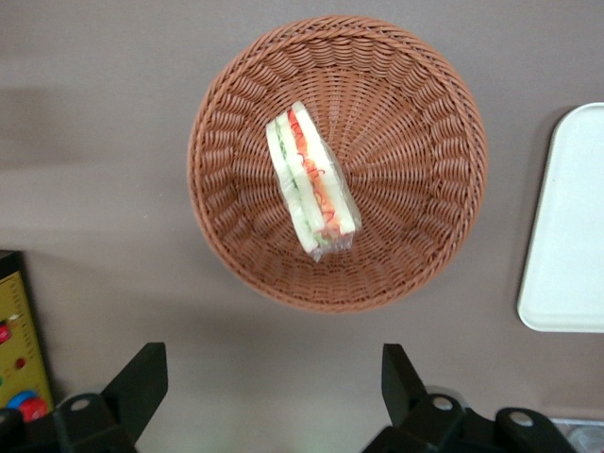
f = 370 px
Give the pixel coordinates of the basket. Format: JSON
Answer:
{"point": [415, 122]}
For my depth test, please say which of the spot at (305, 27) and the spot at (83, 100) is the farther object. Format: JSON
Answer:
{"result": "spot at (83, 100)"}
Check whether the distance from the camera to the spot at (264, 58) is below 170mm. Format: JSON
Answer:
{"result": false}
